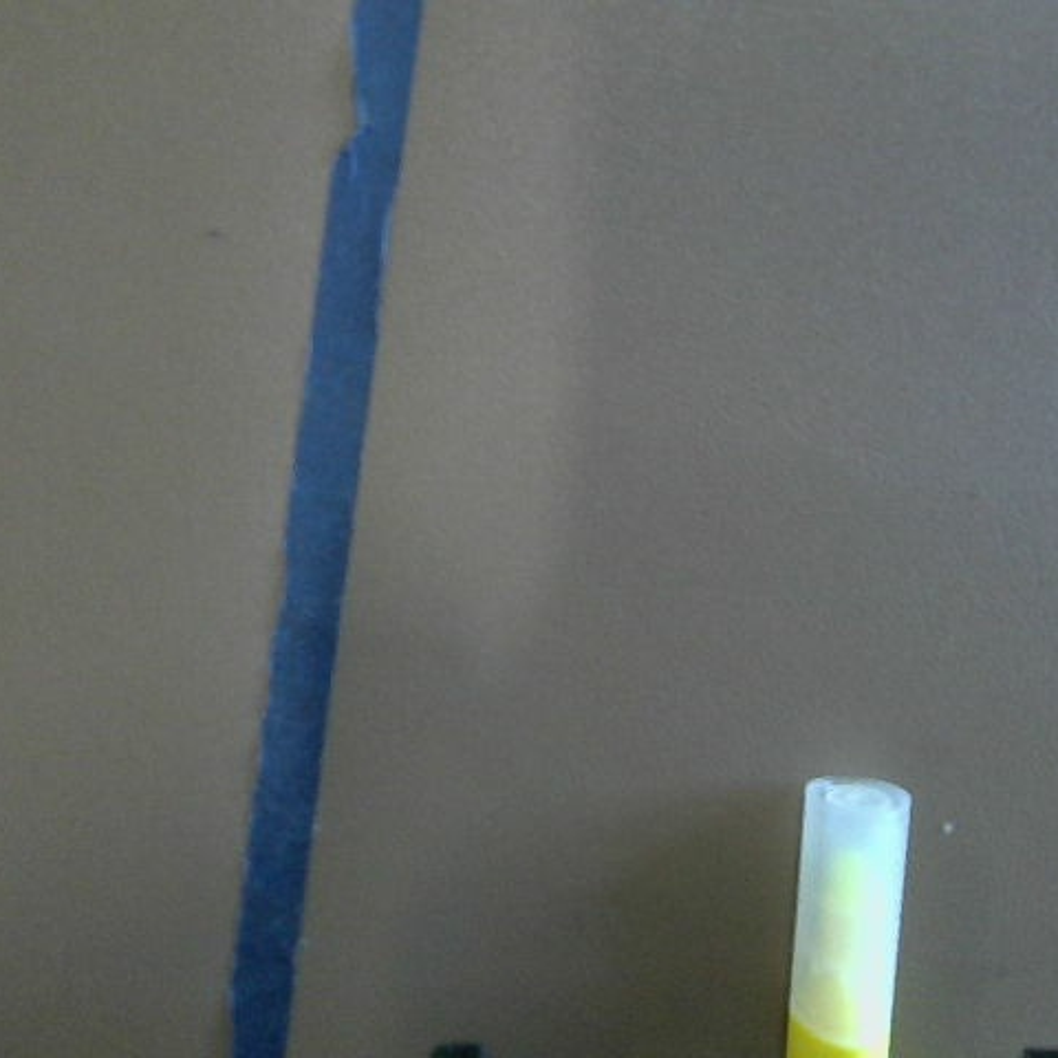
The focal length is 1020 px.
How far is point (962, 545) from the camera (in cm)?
15.7
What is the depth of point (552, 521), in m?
0.156
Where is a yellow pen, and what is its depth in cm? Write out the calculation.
Location: (856, 816)
Opposite edges: (797, 915), (898, 923)
Apparent span = sqrt((898 - 797)^2 + (923 - 915)^2) = 101 px
Real span ≈ 1.6 cm
Depth = focal length * real span / apparent span = 1020 * 1.6 / 101 = 16.2 cm
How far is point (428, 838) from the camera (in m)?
0.160
